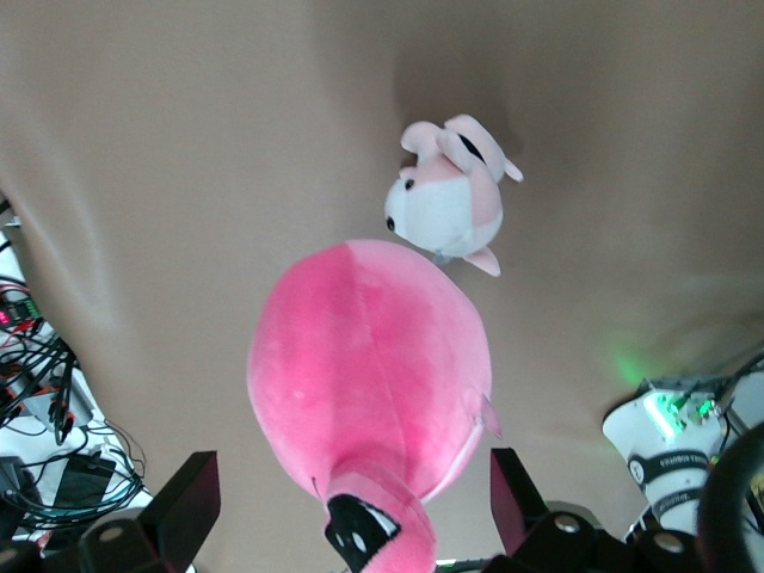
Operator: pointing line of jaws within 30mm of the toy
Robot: yep
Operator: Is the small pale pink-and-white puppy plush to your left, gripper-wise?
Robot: nope
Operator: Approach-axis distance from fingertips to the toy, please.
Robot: 57mm
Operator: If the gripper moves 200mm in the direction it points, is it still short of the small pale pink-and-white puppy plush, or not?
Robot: yep
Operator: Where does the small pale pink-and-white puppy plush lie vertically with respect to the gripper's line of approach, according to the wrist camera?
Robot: up by 107mm
